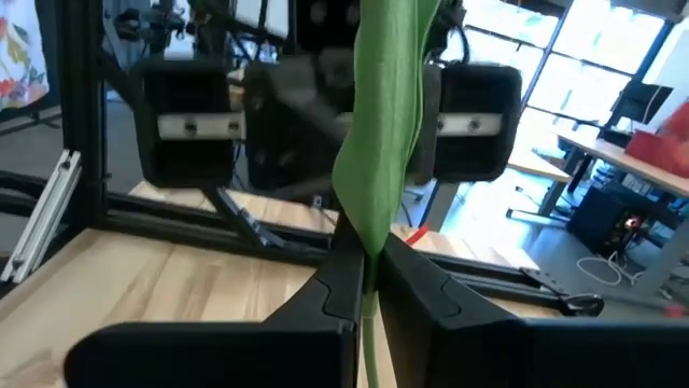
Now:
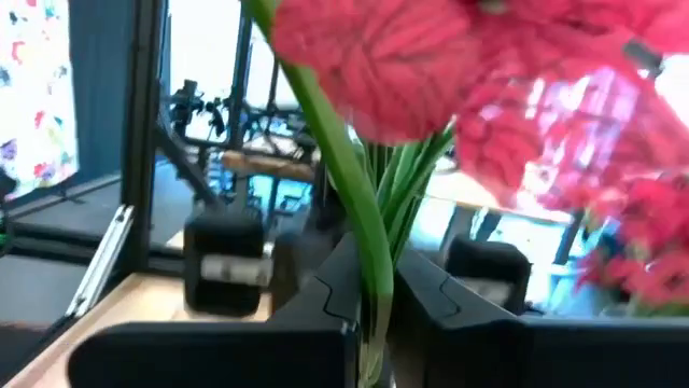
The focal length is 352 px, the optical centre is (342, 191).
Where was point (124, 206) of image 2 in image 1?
[69, 151]
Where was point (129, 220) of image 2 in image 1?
[77, 168]
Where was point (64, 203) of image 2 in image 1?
[37, 126]
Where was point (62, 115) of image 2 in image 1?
[26, 27]
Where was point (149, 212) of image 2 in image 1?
[102, 159]
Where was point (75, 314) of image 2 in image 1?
[13, 278]
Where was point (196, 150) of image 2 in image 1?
hidden
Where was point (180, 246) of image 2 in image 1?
[144, 195]
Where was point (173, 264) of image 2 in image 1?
[136, 218]
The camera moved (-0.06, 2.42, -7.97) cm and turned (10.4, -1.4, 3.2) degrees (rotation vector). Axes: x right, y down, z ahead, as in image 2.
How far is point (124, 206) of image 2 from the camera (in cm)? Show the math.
Match in image 1: (69, 151)
Lens distortion: small
Corrected for the turn = (69, 151) rotated by (-10.4, 1.4, -3.2) degrees = (83, 230)
Shift in x = 83 - 124 = -41 px
Pixels from centre = 83 - 342 = -259 px
Depth = (focal length * move right - pixels from centre * move ahead) / shift = (352 * (-0.06) - (-259) * (-7.97)) / (-41) = (-21.12 - 2064.23) / (-41) = -2085.35 / (-41) = 50.9 cm
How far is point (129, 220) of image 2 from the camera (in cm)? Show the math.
Match in image 1: (77, 168)
Lens distortion: small
Corrected for the turn = (77, 168) rotated by (-10.4, 1.4, -3.2) degrees = (89, 246)
Shift in x = 89 - 129 = -40 px
Pixels from centre = 89 - 342 = -253 px
Depth = (focal length * move right - pixels from centre * move ahead) / shift = (352 * (-0.06) - (-253) * (-7.97)) / (-40) = (-21.12 - 2016.41) / (-40) = -2037.53 / (-40) = 50.9 cm
